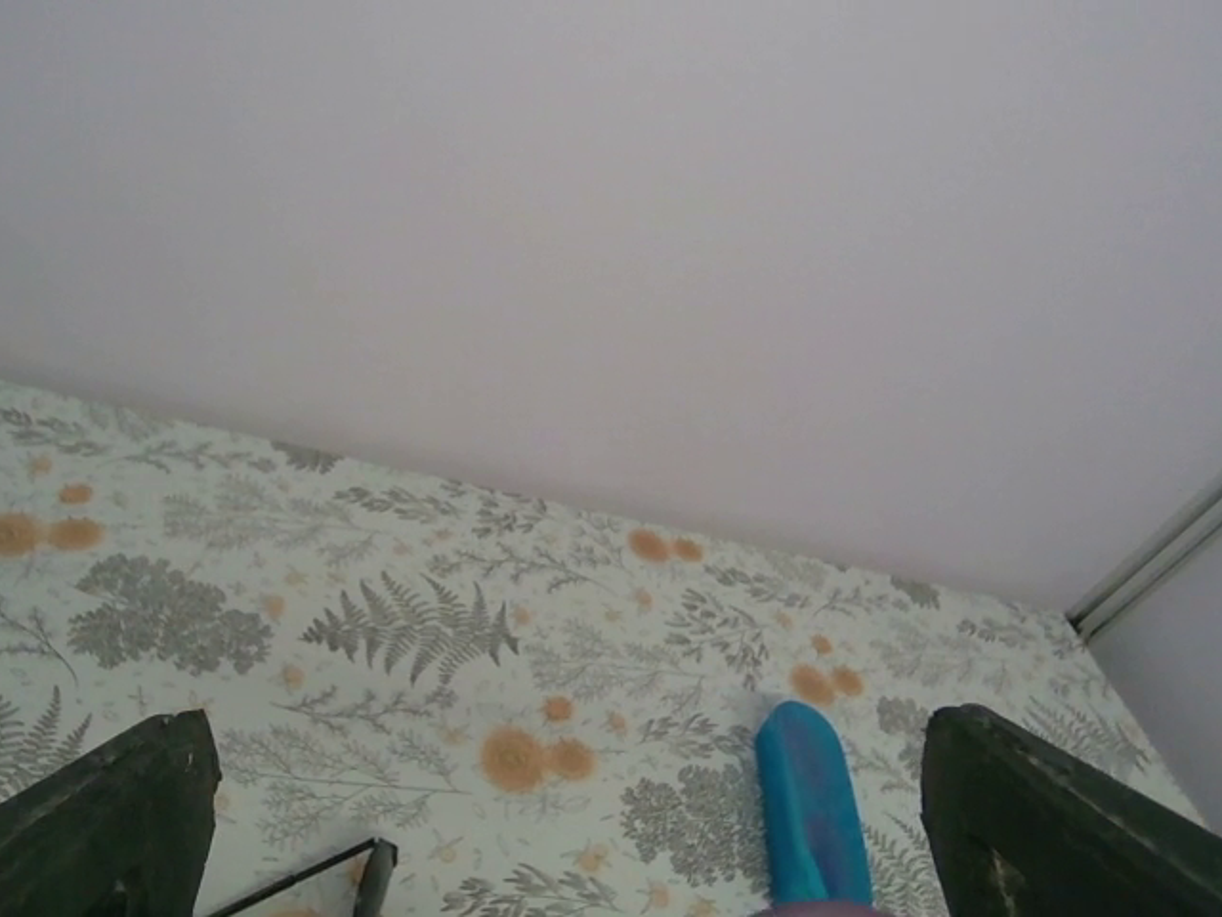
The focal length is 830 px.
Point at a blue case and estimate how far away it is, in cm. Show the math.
Pixel: (814, 826)
Edges: (764, 810), (853, 800)
Size in the image = sqrt((853 - 764)^2 + (810 - 800)^2) = 90 px
Actual size: about 6.2 cm
Distance from the camera = focal length * actual size / size in the image = 830 * 6.2 / 90 = 57.2 cm
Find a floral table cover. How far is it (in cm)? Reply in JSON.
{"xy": [484, 667], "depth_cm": 58.6}
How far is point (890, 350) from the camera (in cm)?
67.8
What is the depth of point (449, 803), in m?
0.503
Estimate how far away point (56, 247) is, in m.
0.585
